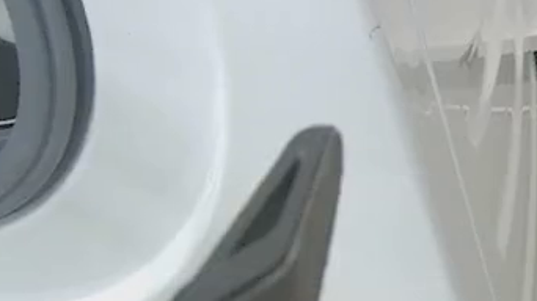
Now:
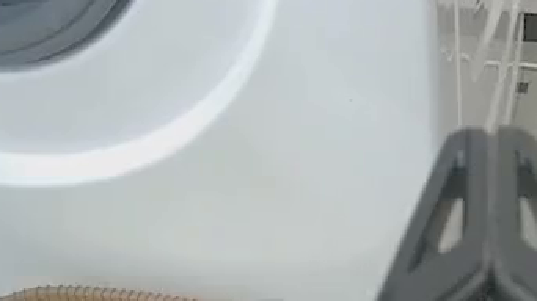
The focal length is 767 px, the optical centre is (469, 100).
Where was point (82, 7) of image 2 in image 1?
[36, 150]
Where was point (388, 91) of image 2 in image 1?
[370, 186]
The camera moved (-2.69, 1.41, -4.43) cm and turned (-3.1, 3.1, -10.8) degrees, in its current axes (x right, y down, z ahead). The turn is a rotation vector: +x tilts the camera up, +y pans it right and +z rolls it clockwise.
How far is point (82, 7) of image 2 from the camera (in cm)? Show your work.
Same point in image 1: (36, 150)
Lens distortion: small
Without the rotation = (36, 150) rotated by (3.1, -3.1, 10.8) degrees = (-19, 21)
Disparity in x = -19 - 82 = -101 px
Pixels from centre = -19 - 469 = -488 px
Depth = (focal length · move right - pixels from centre · move ahead) / disparity = (767 · (-2.69) - (-488) · (-4.43)) / (-101) = (-2063.23 - 2161.84) / (-101) = -4225.07 / (-101) = 41.8 cm
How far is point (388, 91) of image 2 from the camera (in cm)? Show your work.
Same point in image 1: (370, 186)
Lens distortion: small
Without the rotation = (370, 186) rotated by (3.1, -3.1, 10.8) degrees = (318, 121)
Disparity in x = 318 - 388 = -70 px
Pixels from centre = 318 - 469 = -151 px
Depth = (focal length · move right - pixels from centre · move ahead) / disparity = (767 · (-2.69) - (-151) · (-4.43)) / (-70) = (-2063.23 - 668.93) / (-70) = -2732.16 / (-70) = 39.0 cm
